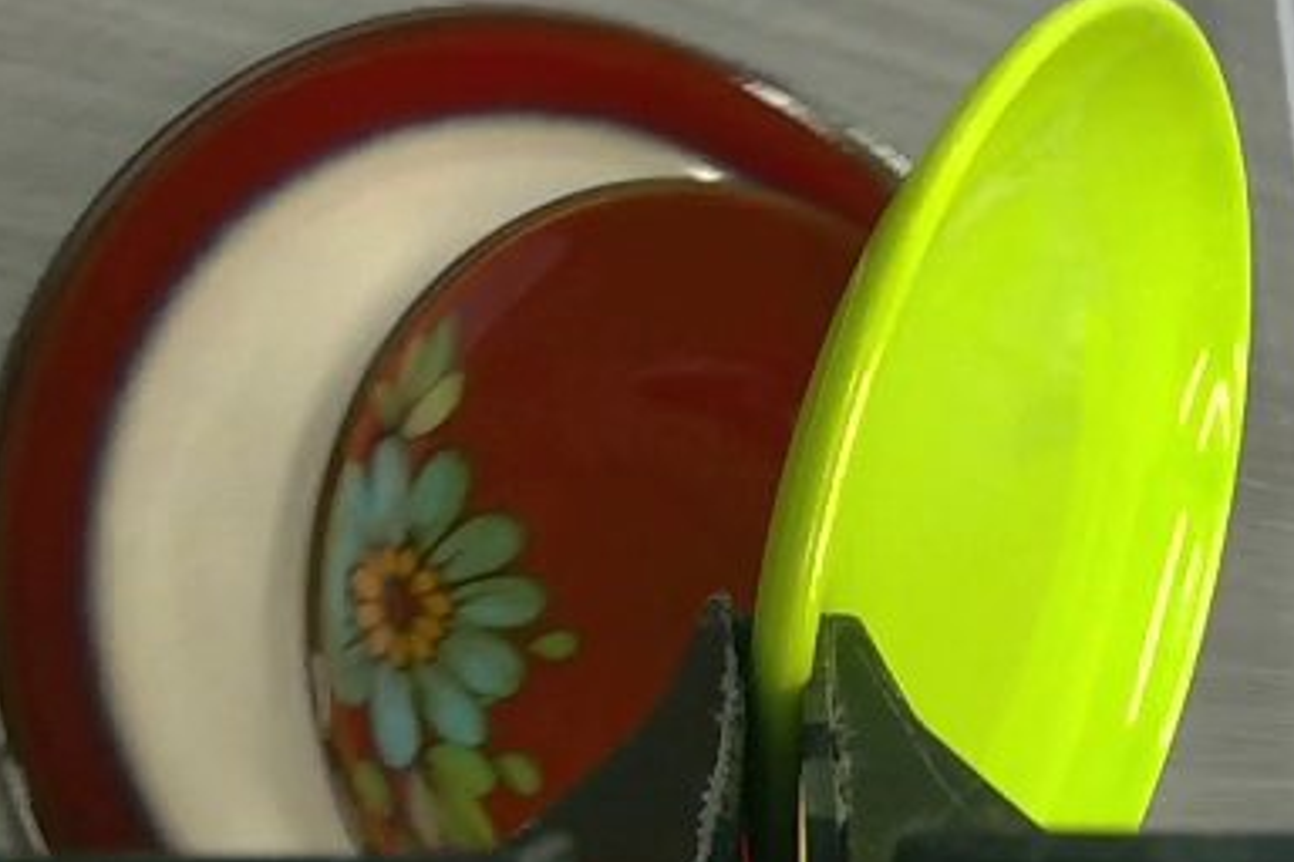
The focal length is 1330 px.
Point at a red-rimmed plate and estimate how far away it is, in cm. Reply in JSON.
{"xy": [203, 324], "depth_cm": 20.4}
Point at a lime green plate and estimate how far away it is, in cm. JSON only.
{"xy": [1005, 493], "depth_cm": 21.1}
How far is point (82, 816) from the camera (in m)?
0.178
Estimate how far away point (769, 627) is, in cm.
12.5
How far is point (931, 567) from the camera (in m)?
0.198
